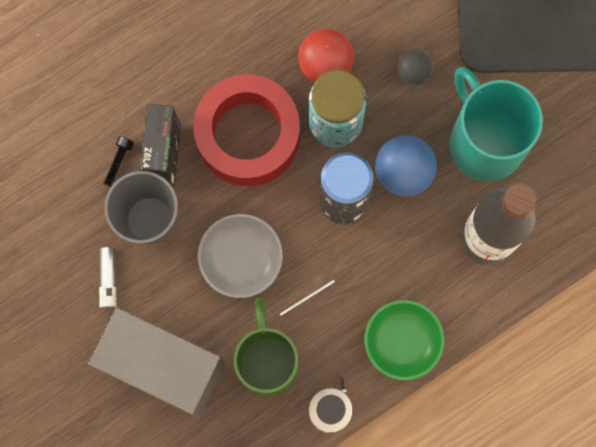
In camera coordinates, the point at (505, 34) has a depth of 1.5 m.
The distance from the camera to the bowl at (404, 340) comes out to 1.4 m.
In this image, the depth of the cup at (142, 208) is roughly 1.5 m.
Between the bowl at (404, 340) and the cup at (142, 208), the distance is 0.3 m.
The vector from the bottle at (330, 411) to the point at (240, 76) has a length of 0.4 m.
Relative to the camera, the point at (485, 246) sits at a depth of 1.4 m.
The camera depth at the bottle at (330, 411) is 1.3 m.
